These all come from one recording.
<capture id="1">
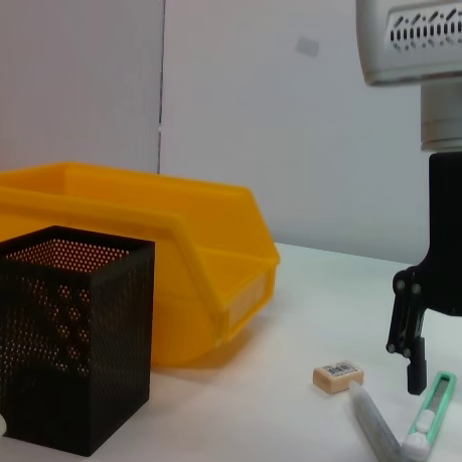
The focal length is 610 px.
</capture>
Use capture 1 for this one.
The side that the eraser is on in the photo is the right.
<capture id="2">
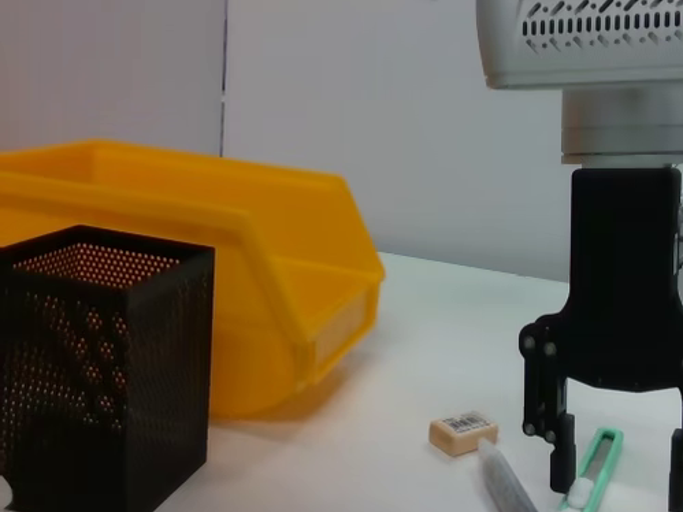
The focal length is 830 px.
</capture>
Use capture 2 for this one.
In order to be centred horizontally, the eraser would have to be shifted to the left.
